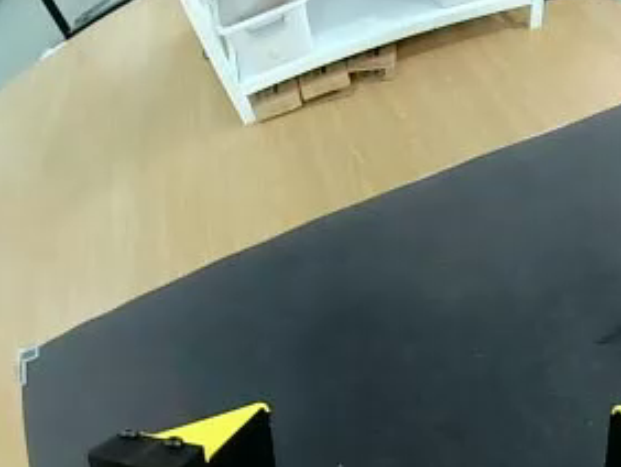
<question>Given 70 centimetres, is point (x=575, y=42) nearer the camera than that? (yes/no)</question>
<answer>No</answer>
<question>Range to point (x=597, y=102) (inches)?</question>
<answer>46.4</answer>
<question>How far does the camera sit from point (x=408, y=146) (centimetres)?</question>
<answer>129.4</answer>
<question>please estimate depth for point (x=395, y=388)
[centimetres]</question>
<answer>30.0</answer>
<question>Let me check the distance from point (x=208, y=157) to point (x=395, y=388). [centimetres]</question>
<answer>132.9</answer>
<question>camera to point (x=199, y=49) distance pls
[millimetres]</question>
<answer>1900</answer>
